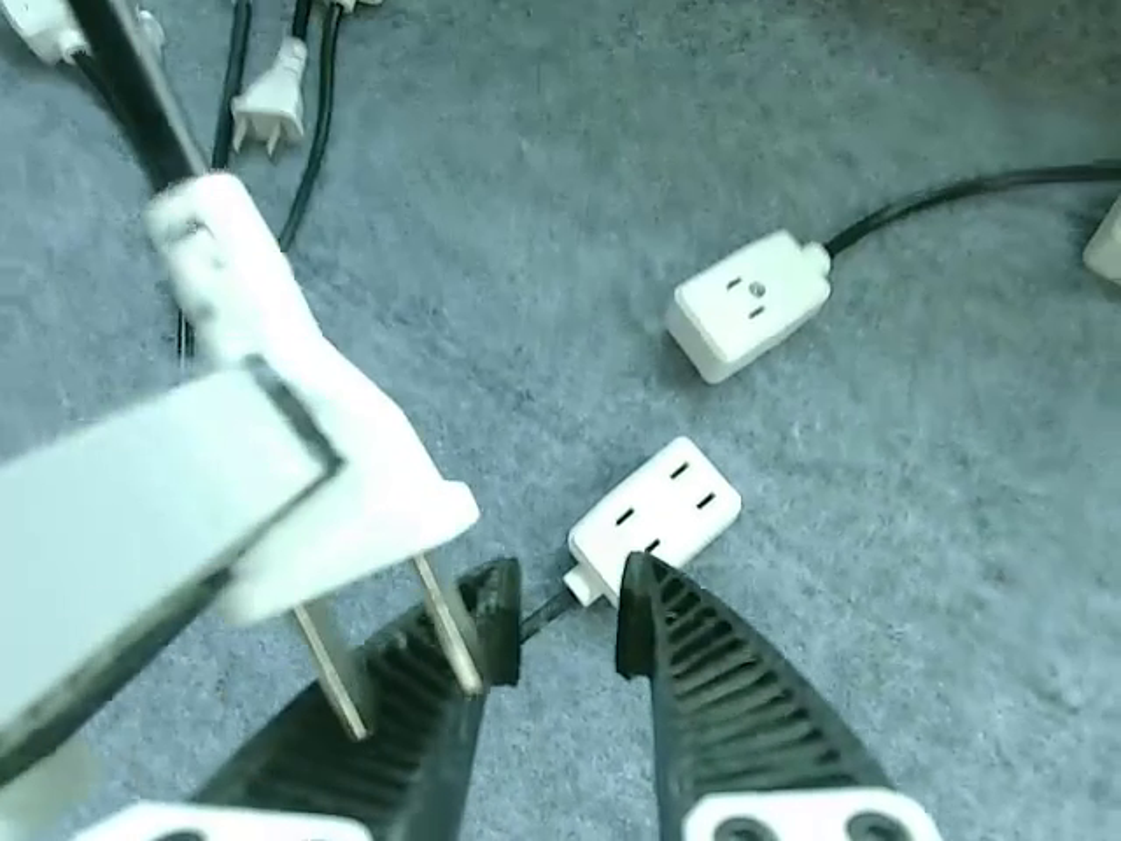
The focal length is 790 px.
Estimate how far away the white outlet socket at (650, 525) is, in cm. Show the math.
Actual span ≈ 5.7 cm
Endpoints: (571, 591), (717, 470)
Span in pixels = √((717 − 571)² + (591 − 470)²) = 190 px
Depth = focal length × actual span ÷ span in pixels = 790 × 5.7 ÷ 190 = 23.7 cm
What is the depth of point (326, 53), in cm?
27.5
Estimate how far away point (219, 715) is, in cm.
23.4
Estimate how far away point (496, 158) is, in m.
0.269
